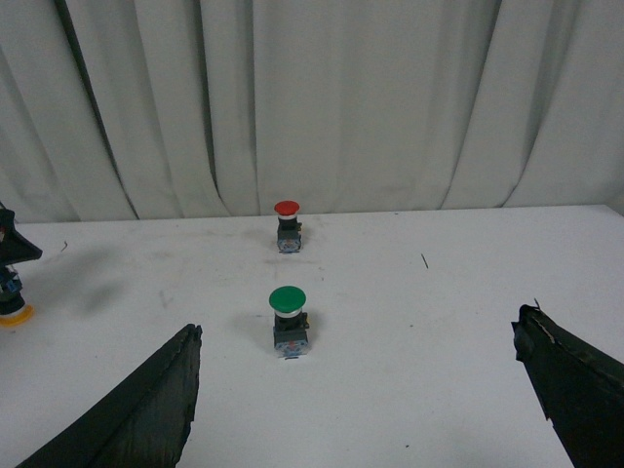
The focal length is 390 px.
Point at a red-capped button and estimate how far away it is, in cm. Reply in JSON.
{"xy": [287, 209], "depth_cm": 58.8}
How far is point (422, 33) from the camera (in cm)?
53.6
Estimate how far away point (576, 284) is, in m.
0.534
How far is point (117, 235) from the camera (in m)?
0.684
